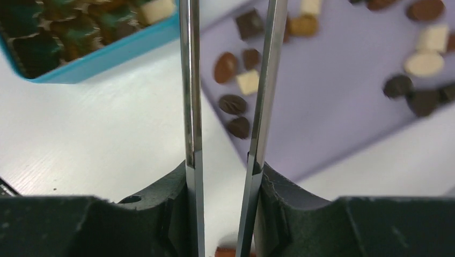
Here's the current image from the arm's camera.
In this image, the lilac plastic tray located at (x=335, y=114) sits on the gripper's right.
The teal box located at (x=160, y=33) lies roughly 6.1 in from the fingertips.
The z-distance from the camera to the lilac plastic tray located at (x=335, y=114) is 11.2 in.
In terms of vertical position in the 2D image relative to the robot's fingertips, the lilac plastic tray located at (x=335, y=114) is further up.
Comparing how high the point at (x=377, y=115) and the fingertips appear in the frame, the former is higher.
